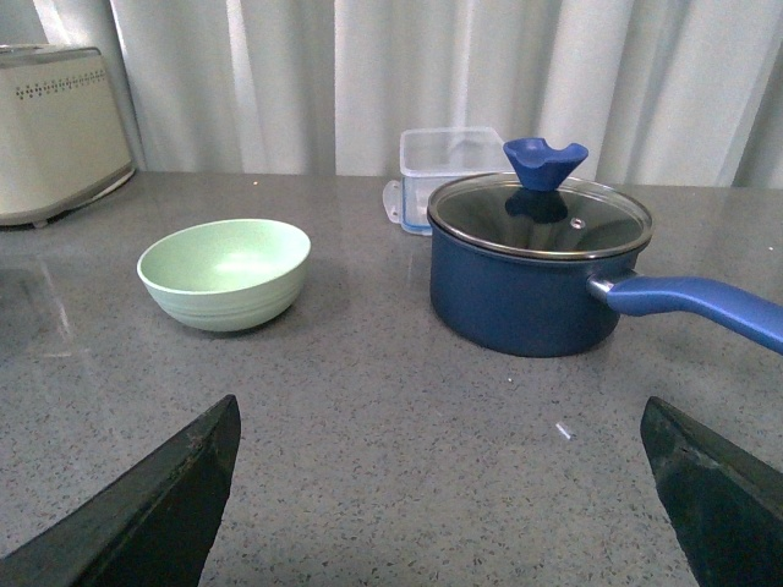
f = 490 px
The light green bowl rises 5.7 cm from the table.
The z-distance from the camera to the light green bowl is 45.1 cm.
